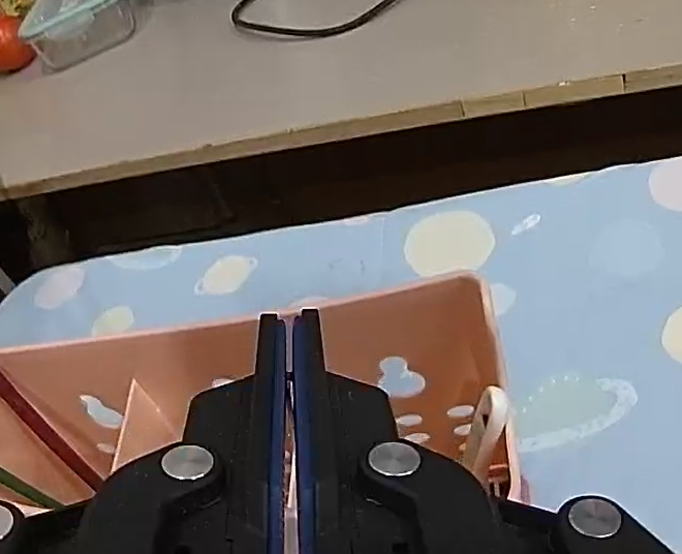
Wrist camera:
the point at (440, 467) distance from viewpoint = 0.080 m
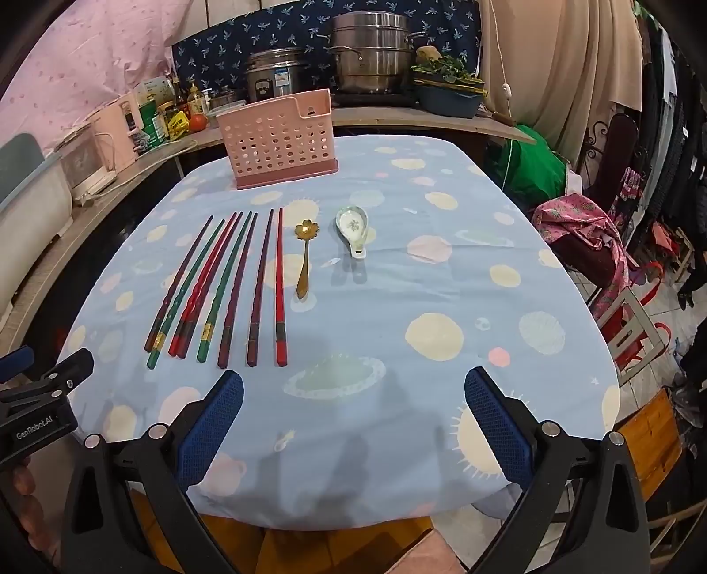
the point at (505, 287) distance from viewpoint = 0.242 m
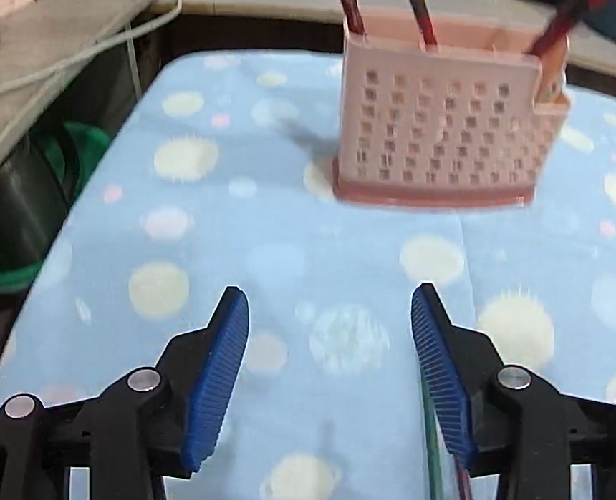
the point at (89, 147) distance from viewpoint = 0.650 m
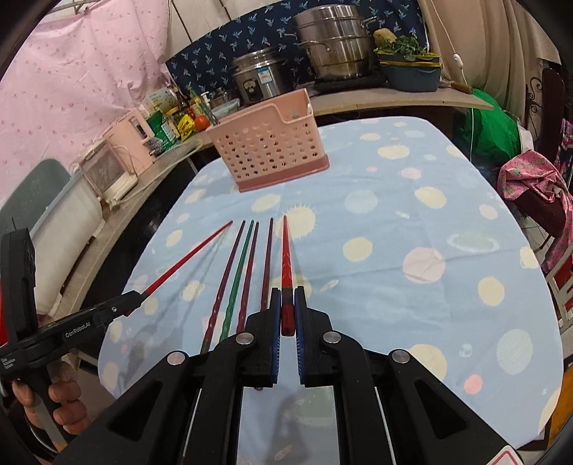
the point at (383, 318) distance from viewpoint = 0.186 m
